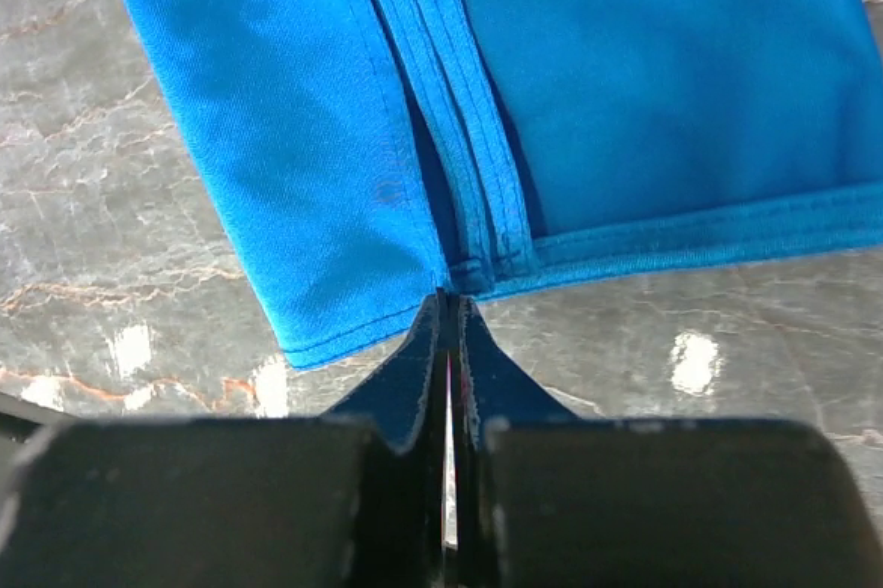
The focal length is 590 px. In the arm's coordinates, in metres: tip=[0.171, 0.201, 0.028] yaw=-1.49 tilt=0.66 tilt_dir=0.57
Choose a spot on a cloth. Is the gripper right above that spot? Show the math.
Cloth: at (485, 82)
Going straight down, the gripper lands at: (473, 284)
Gap right in the image ≈ 0.006 m
Gap up in the image ≈ 0.056 m
Image right, in the arm's axes = (cos(yaw), sin(yaw)) = (cos(-1.49), sin(-1.49)) = (0.081, -0.997)
Image up, in the arm's axes = (-sin(yaw), cos(yaw)) = (0.997, 0.081)
Move = gap right * image right + gap up * image up = 0.006 * (0.081, -0.997) + 0.056 * (0.997, 0.081) = (0.056, -0.001) m
Target = tip + move = (0.171, 0.201) + (0.056, -0.001) = (0.227, 0.200) m
Distance to move = sqrt(0.056^2 + (-0.001)^2) = 0.056 m
Lined up (within 0.02 m)? 0.056 >= 0.02, so no
